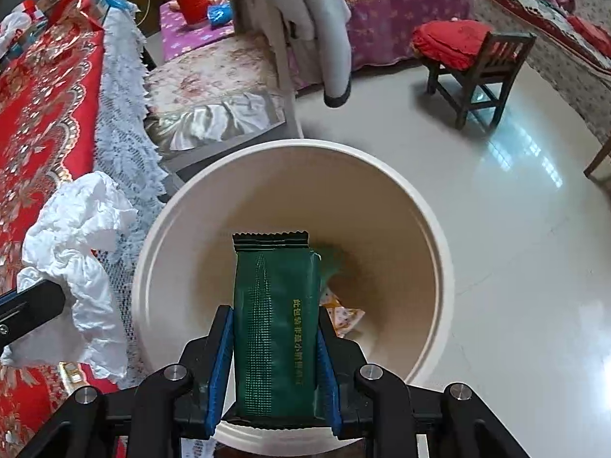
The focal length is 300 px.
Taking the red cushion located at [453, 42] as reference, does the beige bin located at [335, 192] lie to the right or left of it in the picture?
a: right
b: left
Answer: b
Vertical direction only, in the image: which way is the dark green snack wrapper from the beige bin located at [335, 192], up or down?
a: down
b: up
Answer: a
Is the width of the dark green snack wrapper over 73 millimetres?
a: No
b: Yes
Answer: a
